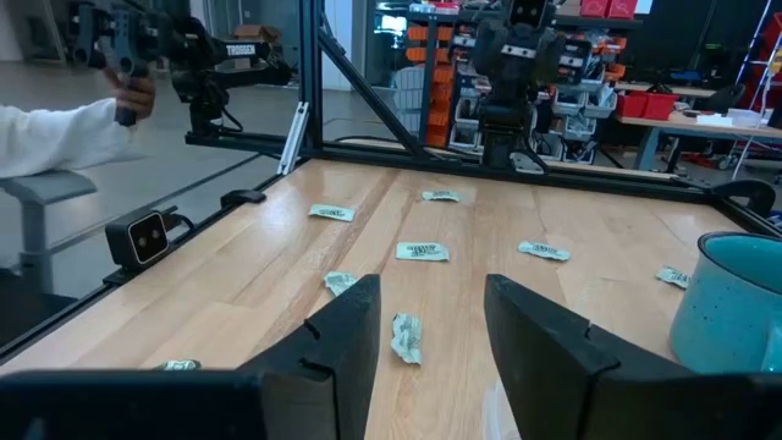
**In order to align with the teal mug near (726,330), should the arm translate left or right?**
right

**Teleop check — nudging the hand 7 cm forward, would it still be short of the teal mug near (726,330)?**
Yes

